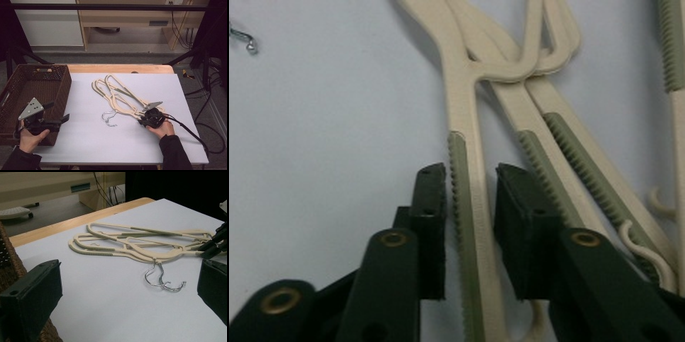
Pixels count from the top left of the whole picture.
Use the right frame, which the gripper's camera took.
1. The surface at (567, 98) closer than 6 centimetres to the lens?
nope
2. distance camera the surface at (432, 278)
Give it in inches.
about 2.9 inches
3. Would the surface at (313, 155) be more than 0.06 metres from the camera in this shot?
yep
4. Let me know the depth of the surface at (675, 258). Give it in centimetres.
about 9.9 centimetres
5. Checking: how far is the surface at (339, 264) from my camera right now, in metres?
about 0.104 metres
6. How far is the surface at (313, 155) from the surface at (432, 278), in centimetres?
about 7.2 centimetres
